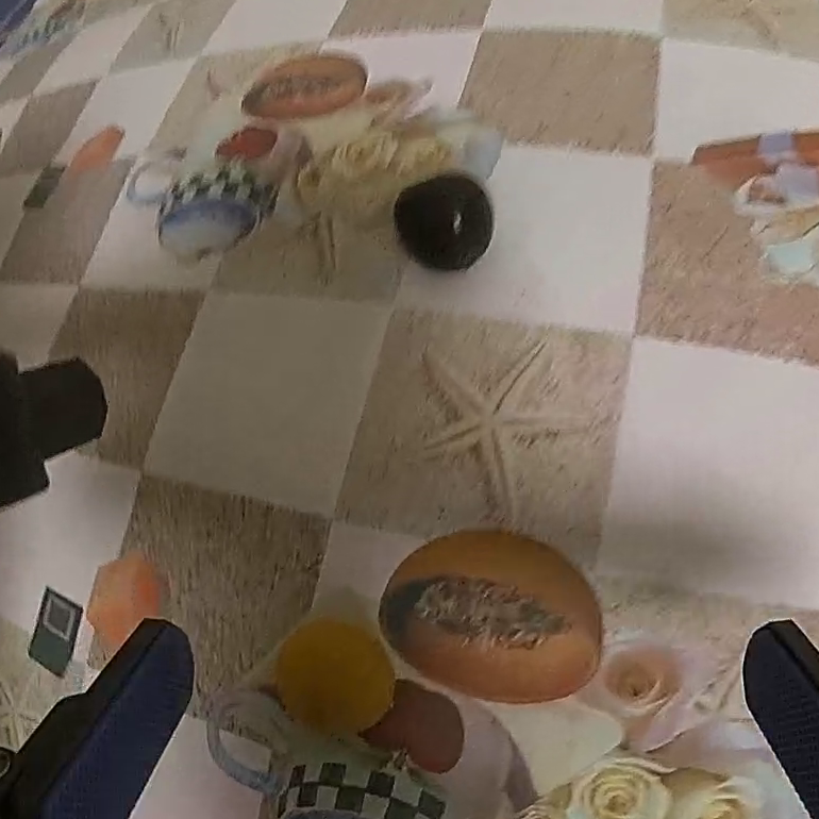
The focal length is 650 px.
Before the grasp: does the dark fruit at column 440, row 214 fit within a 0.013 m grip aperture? no
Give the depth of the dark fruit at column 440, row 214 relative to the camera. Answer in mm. approx. 162 mm
